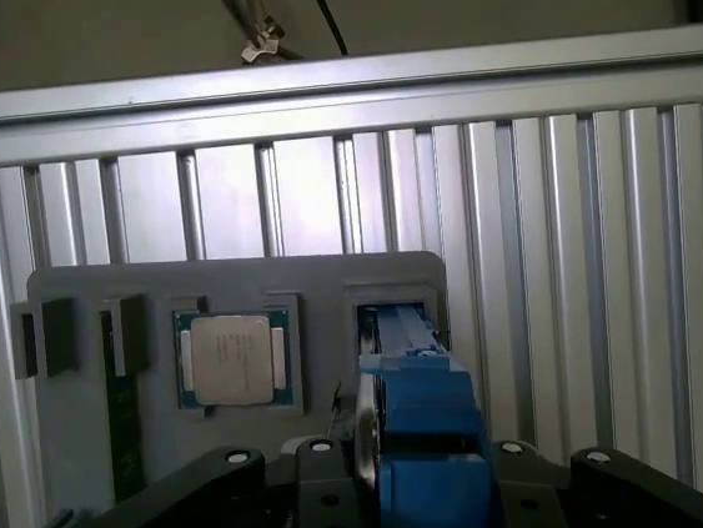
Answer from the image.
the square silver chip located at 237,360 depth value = 22.8 cm.
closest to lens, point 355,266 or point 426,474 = Point 426,474.
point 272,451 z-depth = 24.2 cm.
